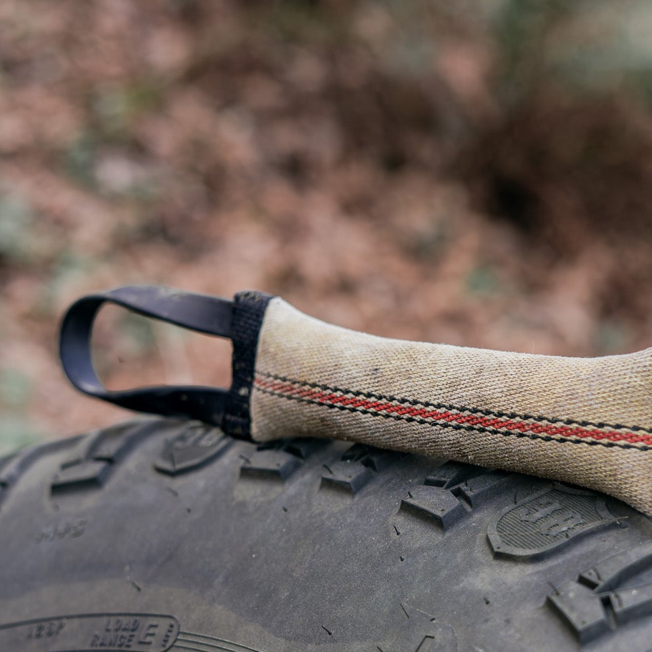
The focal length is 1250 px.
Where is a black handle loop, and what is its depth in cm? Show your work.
Pixel: (159, 310)
Endpoints: (60, 330), (229, 391)
Span in the image = √((229 - 60)² + (391 - 330)²) = 180 px
Physical span ≈ 11.5 cm
Distance from the camera = focal length × physical span / span in the image = 1250 × 11.5 / 180 = 79.9 cm
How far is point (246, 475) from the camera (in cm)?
73.2
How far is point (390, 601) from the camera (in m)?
0.638
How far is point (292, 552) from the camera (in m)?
0.680
